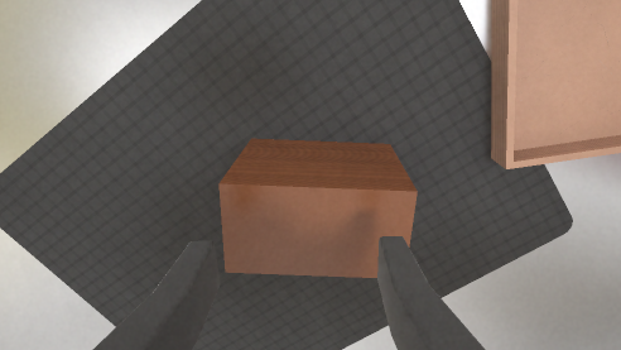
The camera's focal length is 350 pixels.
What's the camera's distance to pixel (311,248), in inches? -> Around 6.8 in
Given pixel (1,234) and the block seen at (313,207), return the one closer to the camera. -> The block seen at (313,207)
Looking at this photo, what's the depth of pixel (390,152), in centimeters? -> Around 21.0 cm
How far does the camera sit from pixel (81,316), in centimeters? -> Around 29.1 cm
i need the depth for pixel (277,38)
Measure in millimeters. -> Around 205 mm
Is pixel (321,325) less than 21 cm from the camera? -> No
